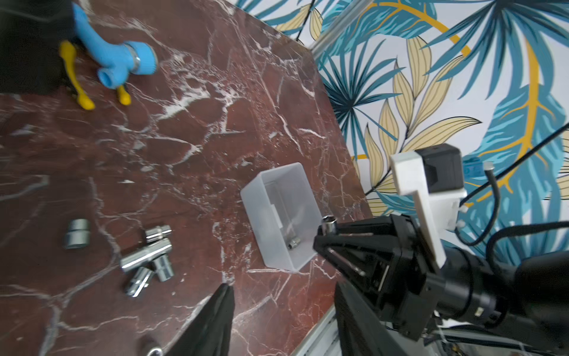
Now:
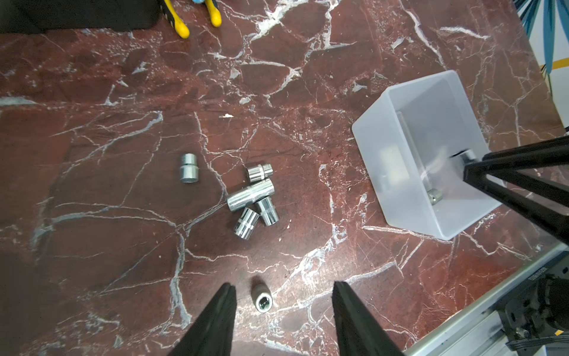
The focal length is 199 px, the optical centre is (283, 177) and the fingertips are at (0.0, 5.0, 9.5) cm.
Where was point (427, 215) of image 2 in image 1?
[285, 257]
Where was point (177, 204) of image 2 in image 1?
[54, 273]
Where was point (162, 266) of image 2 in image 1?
[22, 349]
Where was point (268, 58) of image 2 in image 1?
[172, 135]
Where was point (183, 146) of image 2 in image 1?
[71, 211]
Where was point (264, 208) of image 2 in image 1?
[160, 265]
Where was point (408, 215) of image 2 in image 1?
[276, 257]
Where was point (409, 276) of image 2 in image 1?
[281, 305]
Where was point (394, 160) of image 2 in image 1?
[267, 218]
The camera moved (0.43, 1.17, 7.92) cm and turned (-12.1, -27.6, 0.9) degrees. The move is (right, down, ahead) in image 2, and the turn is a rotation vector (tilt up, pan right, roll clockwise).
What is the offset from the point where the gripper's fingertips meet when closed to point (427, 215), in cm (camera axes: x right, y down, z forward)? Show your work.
Match in image 1: (285, 257)
Lens distortion: small
Without the rotation = (285, 257) rotated by (12.1, 27.6, -0.9) degrees = (387, 217)
Parallax in x = 387 - 427 = -40 px
Pixels from centre = 387 - 283 = 104 px
Depth = (focal length · move right - pixels from centre · move ahead) / parallax = (199 · 0.43 - 104 · 7.92) / (-40) = (85.57 - 823.68) / (-40) = -738.11 / (-40) = 18.5 cm
Right of the camera ≈ 13.4 cm
Down from the camera ≈ 3.3 cm
From the fingertips = (right, down, depth) - fingertips = (13.4, 3.3, 18.5) - (0.0, 5.0, 9.5) = (13.4, -1.7, 9.0) cm
Would the fingertips close on that exact spot? no
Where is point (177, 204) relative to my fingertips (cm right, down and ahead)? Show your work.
Match in image 1: (54, 273)
Lens distortion: small
Without the rotation = (54, 273) rotated by (12.1, 27.6, -0.9) degrees = (212, 207)
Parallax in x = 212 - 177 = 35 px
Pixels from centre = 212 - 283 = -71 px
Depth = (focal length · move right - pixels from centre · move ahead) / parallax = (199 · 0.43 - (-71) · 7.92) / 35 = (85.57 - (-562.32)) / 35 = 647.89 / 35 = 18.5 cm
Right of the camera ≈ -9.8 cm
Down from the camera ≈ 2.3 cm
From the fingertips = (right, down, depth) - fingertips = (-9.8, 2.3, 18.5) - (0.0, 5.0, 9.5) = (-9.8, -2.7, 9.0) cm
Would the fingertips close on that exact spot? no
